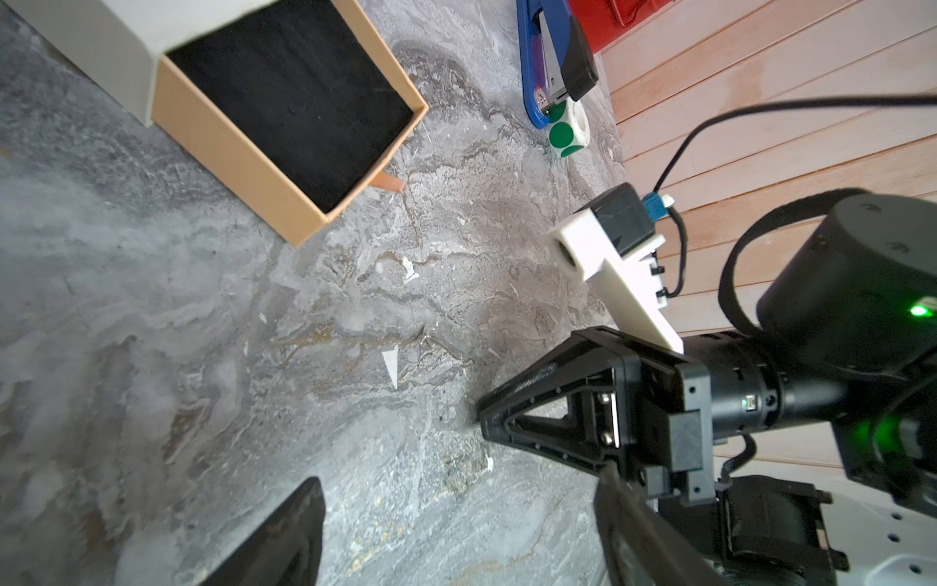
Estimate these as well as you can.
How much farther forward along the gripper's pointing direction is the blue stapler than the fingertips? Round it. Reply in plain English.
To be level with the blue stapler, the gripper must still advance 30 cm.
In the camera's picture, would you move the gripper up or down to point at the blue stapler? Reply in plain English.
In this camera frame, the fingers aim at the blue stapler once they move up.
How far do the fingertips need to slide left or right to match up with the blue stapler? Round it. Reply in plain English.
The off-center distance of the blue stapler from the gripper centerline is 9 cm to the right.
